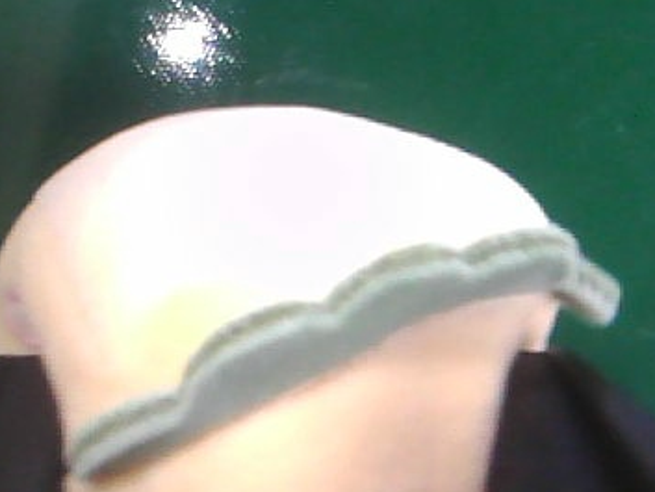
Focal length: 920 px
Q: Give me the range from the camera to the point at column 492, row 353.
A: Somewhere near 0.099 m.
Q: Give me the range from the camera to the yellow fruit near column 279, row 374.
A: Somewhere near 0.085 m.
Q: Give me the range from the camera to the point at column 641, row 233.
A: Somewhere near 0.208 m.
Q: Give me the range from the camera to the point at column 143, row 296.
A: Somewhere near 0.090 m.
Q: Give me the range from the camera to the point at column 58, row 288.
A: Somewhere near 0.096 m.
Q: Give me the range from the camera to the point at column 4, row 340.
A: Somewhere near 0.105 m.
